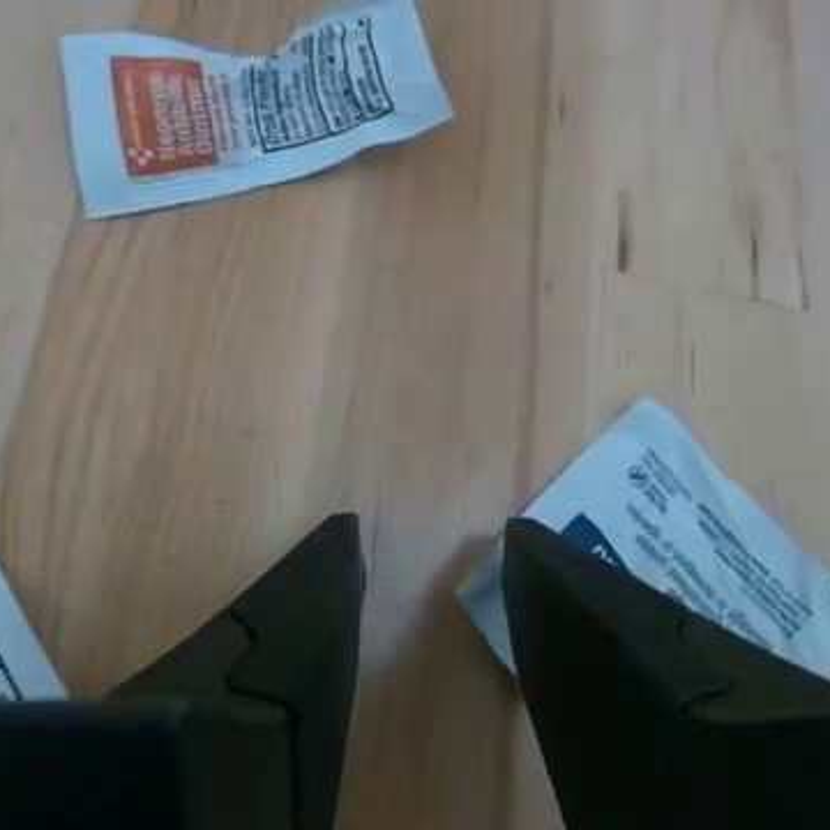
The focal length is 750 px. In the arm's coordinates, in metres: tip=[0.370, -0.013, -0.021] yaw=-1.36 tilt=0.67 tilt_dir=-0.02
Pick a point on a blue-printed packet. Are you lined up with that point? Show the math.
Blue-printed packet: pixel (695, 566)
Where the gripper would land if it went straight down: (432, 544)
Error right in the image ~ 0.038 m
Error up in the image ~ -0.003 m
Image right, in the arm's axes = (cos(yaw), sin(yaw)) = (cos(-1.36), sin(-1.36)) = (0.209, -0.978)
Image up, in the arm's axes = (-sin(yaw), cos(yaw)) = (0.978, 0.209)
Move = error right * image right + error up * image up = 0.038 * (0.209, -0.978) + (-0.003) * (0.978, 0.209) = (0.005, -0.038) m
New position = tip + move = (0.370, -0.013) + (0.005, -0.038) = (0.375, -0.051) m
Length of the move = sqrt(0.005**2 + (-0.038)**2) = 0.038 m
Lined up (within 0.02 m)? 0.038 >= 0.02, so no
